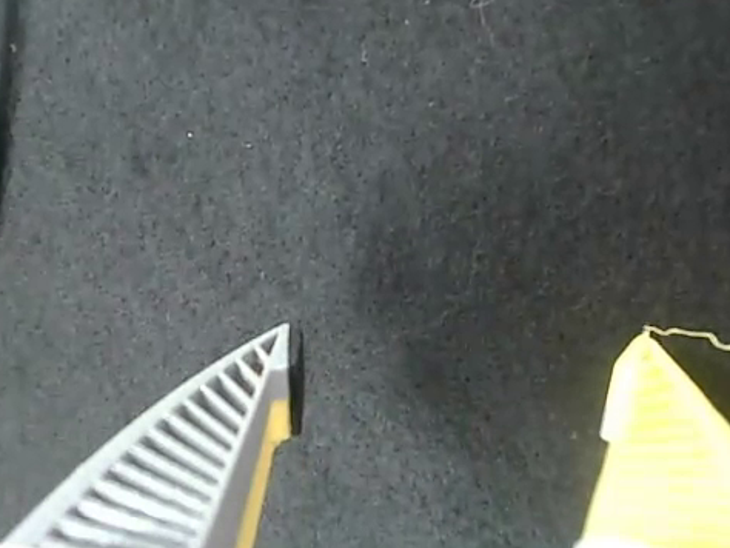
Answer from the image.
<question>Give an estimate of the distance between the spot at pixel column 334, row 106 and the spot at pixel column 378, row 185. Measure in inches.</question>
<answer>0.9</answer>
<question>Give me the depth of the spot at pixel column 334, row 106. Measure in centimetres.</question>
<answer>16.2</answer>
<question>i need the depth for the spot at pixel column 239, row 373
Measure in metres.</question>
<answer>0.119</answer>
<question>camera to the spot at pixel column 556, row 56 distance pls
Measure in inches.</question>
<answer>5.7</answer>
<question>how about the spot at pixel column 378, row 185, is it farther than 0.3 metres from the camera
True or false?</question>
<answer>false</answer>
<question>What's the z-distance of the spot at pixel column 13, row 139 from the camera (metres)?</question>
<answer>0.201</answer>
